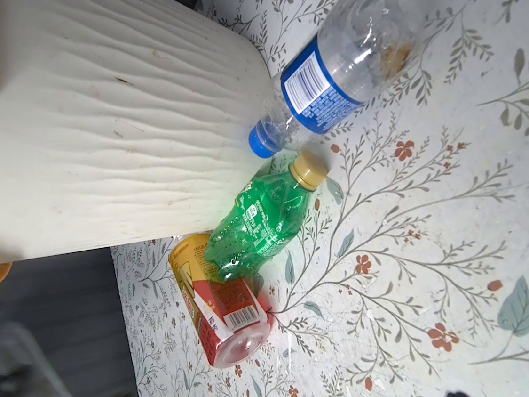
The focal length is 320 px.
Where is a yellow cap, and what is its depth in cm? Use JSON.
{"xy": [306, 169], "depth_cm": 26.7}
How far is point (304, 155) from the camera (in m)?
0.270
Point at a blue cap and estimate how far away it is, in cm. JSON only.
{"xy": [256, 142], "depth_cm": 29.1}
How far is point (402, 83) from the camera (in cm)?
23.0
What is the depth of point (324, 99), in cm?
21.9
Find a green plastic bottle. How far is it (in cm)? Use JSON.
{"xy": [256, 230], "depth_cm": 30.0}
